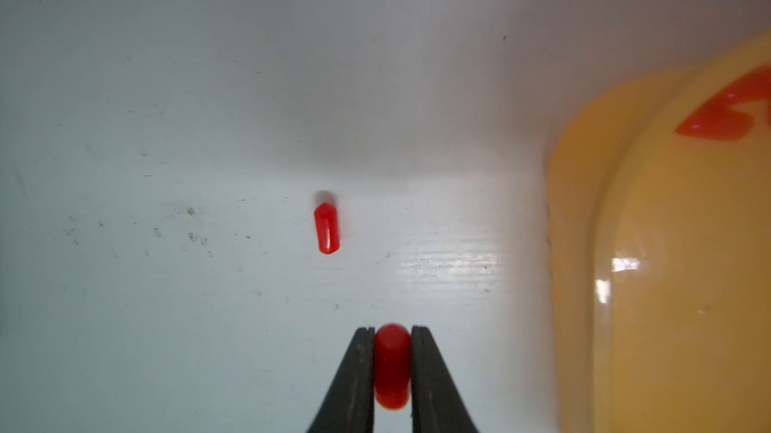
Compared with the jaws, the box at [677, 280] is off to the right.
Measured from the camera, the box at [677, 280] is five inches away.
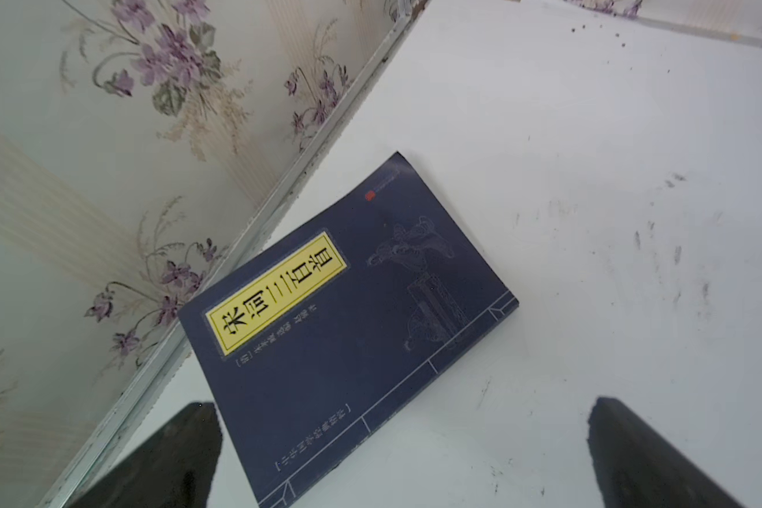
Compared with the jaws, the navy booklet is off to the left.
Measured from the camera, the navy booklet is ten inches away.
